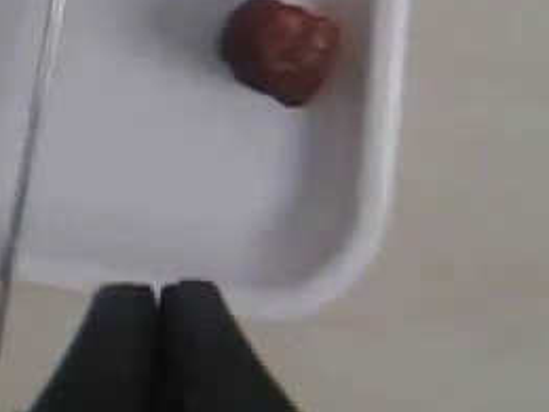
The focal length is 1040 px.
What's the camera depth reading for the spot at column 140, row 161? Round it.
10in
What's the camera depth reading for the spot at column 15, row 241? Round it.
10in
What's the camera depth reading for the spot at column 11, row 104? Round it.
10in
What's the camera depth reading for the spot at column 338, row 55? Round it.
9in
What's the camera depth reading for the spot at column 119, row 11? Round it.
9in
